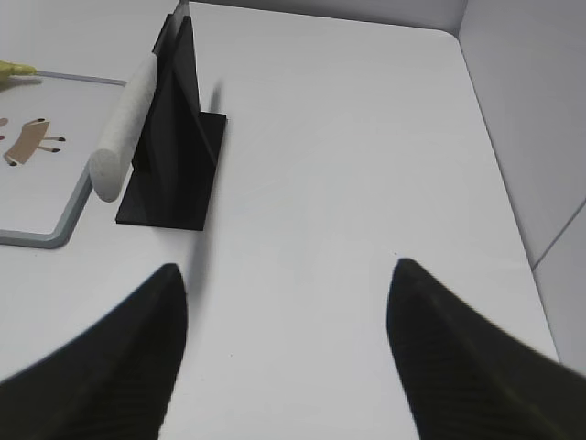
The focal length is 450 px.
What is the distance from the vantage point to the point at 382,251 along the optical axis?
0.406 m

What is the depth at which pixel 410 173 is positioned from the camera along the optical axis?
469 mm

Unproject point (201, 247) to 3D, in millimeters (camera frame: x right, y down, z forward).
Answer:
(-81, 39, 392)

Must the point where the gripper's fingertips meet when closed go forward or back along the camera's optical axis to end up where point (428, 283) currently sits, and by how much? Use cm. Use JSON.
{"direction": "back", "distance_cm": 1.8}

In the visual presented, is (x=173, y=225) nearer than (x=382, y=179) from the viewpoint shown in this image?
Yes

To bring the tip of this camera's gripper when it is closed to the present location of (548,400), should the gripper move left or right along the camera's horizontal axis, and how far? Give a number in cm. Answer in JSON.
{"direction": "right", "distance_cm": 3.6}

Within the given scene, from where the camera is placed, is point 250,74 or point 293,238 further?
point 250,74

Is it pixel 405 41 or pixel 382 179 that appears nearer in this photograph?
pixel 382 179

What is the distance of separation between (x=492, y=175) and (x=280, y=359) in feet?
0.981

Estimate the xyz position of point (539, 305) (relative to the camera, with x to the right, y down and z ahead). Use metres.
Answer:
(0.209, 0.088, 0.387)

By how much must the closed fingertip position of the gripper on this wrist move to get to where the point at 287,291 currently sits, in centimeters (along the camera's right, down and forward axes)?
(-0.5, 4.8, 25.3)

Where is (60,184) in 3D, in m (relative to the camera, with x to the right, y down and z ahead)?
(-0.214, -0.017, 0.414)

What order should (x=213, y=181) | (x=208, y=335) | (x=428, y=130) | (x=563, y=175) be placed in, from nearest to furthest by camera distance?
(x=208, y=335) → (x=563, y=175) → (x=213, y=181) → (x=428, y=130)

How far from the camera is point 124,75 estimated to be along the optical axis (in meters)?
0.521

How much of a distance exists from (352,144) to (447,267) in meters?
0.165

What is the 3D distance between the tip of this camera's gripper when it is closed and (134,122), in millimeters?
206

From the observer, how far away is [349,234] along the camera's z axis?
41.5 centimetres

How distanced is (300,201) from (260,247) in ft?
0.214

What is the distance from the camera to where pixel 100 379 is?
7.0cm

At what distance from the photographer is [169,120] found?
0.363 meters

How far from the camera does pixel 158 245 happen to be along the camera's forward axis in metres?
0.390

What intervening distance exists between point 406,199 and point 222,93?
242mm

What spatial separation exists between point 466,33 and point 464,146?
0.212 metres

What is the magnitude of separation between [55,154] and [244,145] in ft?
0.598

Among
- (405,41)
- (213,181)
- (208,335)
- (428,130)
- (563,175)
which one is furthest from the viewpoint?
(405,41)

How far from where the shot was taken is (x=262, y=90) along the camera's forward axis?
530 millimetres

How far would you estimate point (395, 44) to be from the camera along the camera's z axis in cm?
61.6
